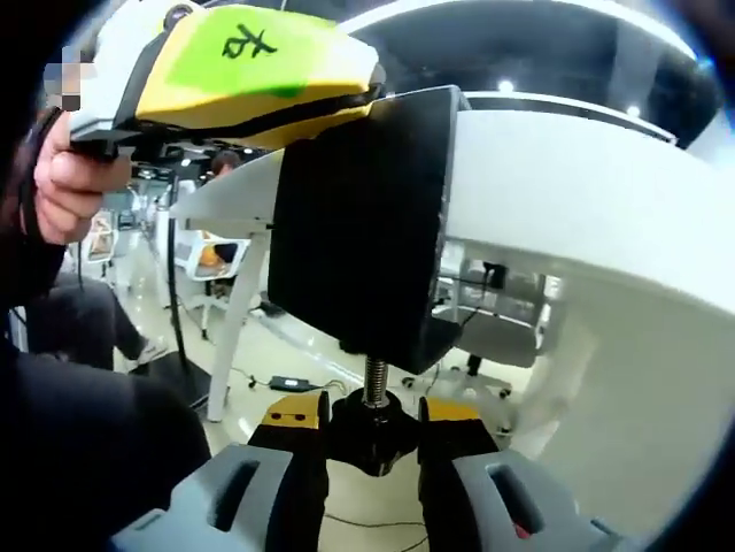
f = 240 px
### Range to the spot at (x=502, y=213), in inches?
~1.3 in

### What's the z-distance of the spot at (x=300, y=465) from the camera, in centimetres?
~5.3 cm

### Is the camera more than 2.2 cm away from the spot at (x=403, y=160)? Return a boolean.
true

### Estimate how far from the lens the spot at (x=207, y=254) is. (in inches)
~46.1 in

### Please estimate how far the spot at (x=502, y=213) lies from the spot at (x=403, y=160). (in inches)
~0.7 in

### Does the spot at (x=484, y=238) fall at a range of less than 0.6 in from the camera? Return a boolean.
false

